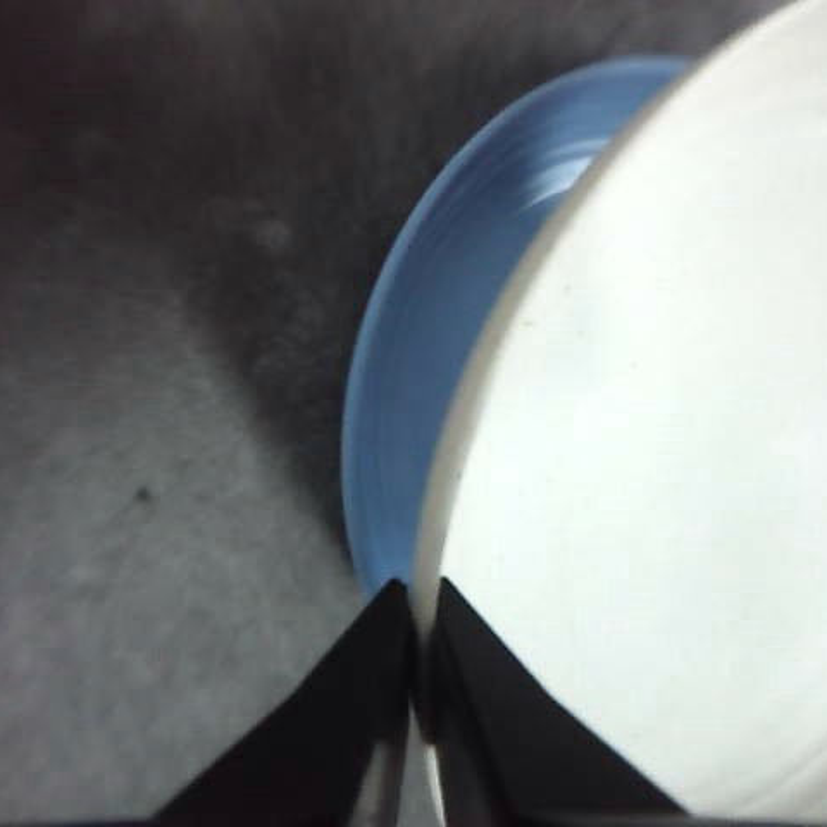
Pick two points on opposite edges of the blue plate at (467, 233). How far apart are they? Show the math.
Physical size ≈ 13.8 cm
Edges: (346, 513), (586, 67)
Size in the image = √((586 - 346)² + (513 - 67)²) = 506 px
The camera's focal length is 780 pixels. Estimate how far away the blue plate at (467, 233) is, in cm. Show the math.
Depth = focal length · physical size / size in the image = 780 · 13.8 / 506 = 21.3 cm
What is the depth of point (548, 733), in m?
0.08
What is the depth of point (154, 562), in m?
0.19
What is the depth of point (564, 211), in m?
0.11
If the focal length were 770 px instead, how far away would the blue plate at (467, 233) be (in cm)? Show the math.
Depth = focal length · physical size / size in the image = 770 · 13.8 / 506 = 21.0 cm
